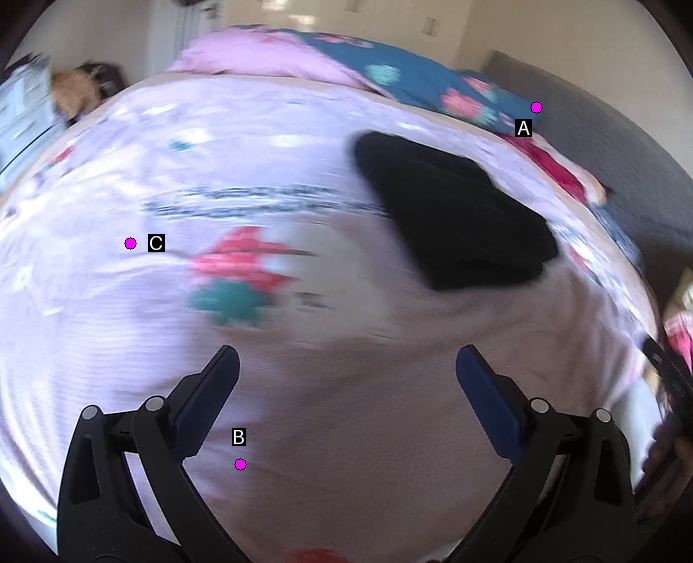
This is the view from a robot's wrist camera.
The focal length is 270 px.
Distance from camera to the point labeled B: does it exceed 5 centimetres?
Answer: Yep
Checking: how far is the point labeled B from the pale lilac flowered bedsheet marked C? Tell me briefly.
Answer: About 20.4 centimetres.
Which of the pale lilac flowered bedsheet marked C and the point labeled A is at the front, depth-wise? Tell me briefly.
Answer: The pale lilac flowered bedsheet marked C, it seems.
